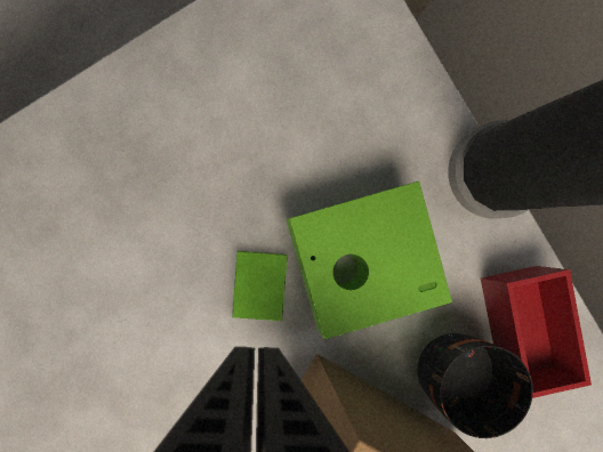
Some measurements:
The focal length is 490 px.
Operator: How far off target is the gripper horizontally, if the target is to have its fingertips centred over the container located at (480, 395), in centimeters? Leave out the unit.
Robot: 21.0
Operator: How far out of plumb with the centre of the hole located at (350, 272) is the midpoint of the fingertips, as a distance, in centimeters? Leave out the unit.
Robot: 8.0
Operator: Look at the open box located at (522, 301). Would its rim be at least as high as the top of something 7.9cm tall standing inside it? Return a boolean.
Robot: False
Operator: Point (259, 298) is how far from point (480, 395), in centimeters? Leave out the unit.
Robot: 23.2
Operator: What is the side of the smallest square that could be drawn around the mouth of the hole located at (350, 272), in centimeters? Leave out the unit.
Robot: 3.1
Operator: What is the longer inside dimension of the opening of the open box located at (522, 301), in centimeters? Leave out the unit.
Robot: 9.5
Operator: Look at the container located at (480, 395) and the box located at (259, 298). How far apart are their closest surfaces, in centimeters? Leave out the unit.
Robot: 13.7
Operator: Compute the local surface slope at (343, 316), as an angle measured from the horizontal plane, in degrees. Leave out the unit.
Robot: 0
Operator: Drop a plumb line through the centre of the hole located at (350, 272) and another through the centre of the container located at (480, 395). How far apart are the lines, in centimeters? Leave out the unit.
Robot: 14.8
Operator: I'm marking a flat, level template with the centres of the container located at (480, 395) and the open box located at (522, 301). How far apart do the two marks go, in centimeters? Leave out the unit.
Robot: 7.7
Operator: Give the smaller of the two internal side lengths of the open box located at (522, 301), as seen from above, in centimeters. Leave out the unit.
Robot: 4.7
